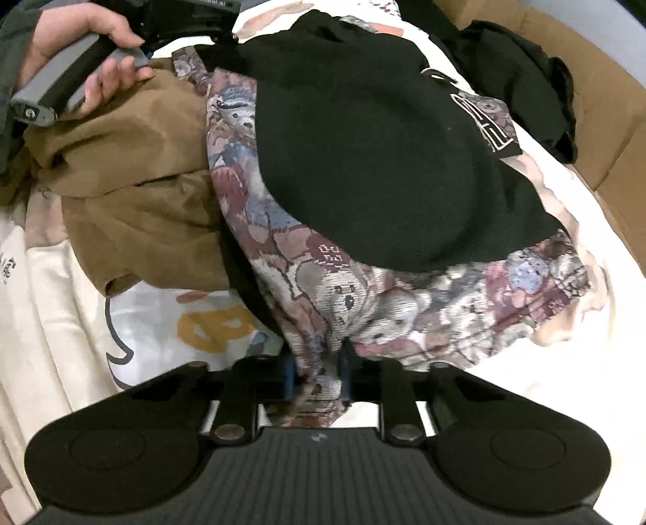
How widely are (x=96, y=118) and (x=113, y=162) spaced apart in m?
0.051

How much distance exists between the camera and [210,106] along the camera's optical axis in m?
0.204

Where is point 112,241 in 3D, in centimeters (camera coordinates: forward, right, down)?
(18.9, -16.0, -2.4)

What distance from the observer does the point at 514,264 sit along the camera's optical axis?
190 millimetres

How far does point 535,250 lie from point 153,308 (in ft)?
0.947

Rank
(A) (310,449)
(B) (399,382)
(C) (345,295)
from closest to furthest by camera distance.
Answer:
(A) (310,449) < (B) (399,382) < (C) (345,295)

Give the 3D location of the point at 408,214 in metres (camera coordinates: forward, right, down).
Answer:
(0.185, 0.056, -0.037)

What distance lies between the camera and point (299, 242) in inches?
6.46

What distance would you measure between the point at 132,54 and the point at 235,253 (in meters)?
0.220

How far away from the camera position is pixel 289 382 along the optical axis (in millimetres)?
91

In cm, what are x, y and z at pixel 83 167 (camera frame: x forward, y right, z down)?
(18.6, -20.5, -9.0)

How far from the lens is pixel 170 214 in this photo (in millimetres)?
195

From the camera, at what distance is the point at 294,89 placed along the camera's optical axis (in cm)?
23.2

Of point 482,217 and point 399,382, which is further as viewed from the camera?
point 482,217

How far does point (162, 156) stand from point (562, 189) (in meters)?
0.431

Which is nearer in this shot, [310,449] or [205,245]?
[310,449]

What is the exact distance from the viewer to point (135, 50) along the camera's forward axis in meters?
0.176

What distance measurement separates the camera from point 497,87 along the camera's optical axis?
33.7 cm

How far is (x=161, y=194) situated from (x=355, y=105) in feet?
0.561

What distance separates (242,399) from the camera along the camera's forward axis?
69mm

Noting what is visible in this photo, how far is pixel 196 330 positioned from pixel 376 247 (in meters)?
0.120

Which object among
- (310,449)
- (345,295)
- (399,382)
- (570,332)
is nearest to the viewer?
(310,449)

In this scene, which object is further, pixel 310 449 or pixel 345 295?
pixel 345 295
